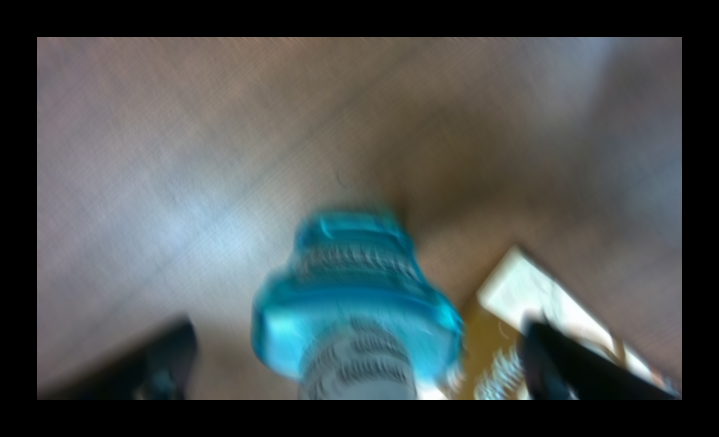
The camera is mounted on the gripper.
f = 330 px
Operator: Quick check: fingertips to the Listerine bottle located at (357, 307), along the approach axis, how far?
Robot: about 1.2 cm
